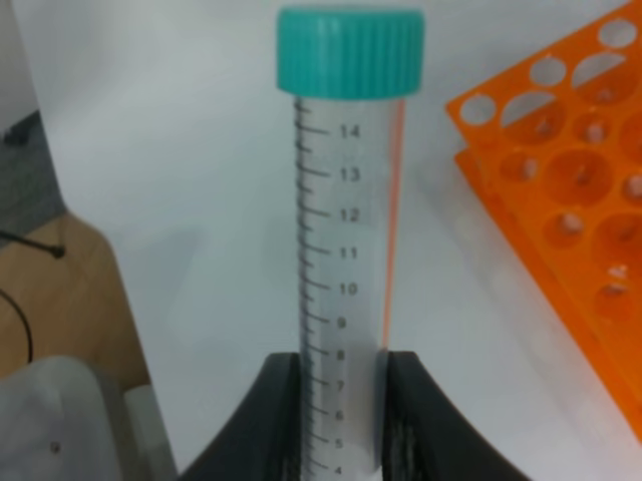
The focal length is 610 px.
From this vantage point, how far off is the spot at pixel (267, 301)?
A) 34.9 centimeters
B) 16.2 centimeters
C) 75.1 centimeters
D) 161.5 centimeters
A)
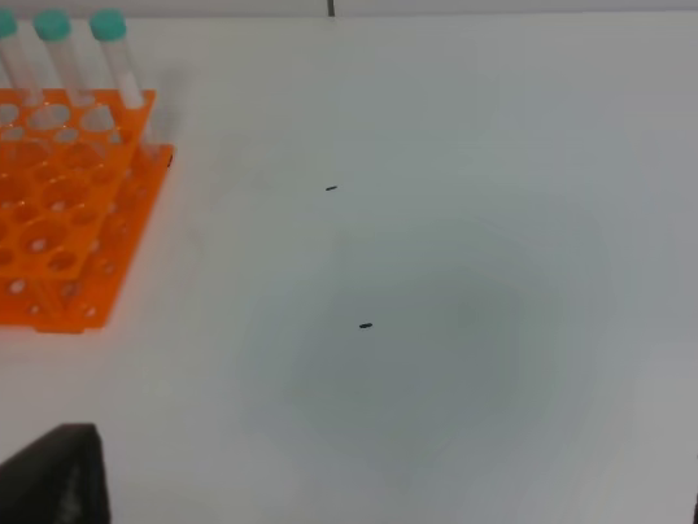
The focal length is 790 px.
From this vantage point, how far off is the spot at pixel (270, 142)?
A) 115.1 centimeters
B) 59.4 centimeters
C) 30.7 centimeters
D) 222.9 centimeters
B)
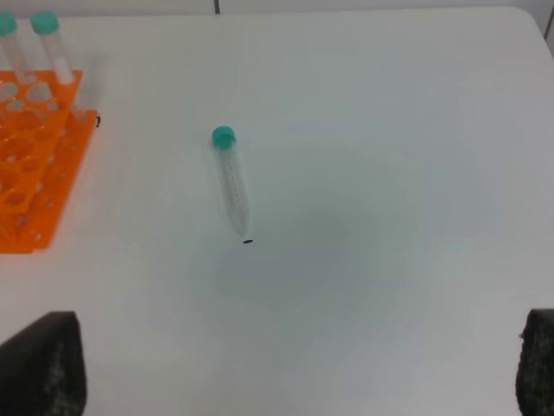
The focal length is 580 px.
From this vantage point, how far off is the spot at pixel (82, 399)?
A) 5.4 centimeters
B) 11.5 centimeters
B)
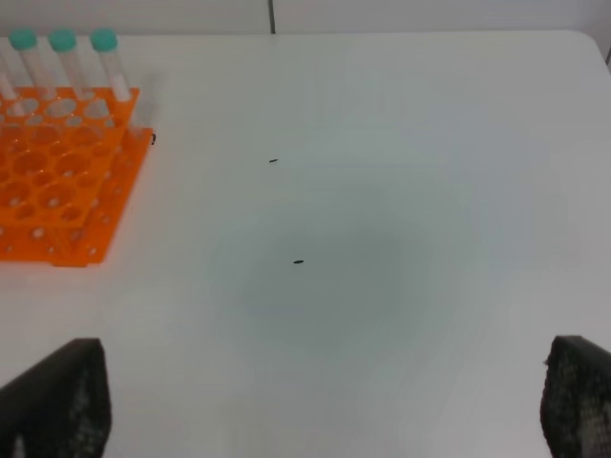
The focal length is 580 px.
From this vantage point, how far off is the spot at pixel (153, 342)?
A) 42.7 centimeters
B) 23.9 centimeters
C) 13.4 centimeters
A)
